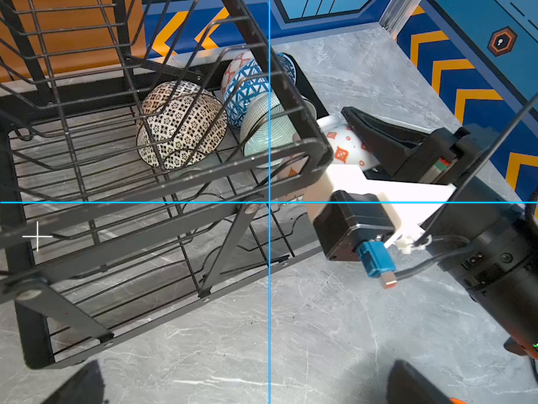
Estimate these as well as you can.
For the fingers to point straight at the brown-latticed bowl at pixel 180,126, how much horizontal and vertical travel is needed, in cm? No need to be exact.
Left: 7 centimetres, up: 2 centimetres
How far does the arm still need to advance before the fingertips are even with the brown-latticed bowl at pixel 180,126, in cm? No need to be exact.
28 centimetres
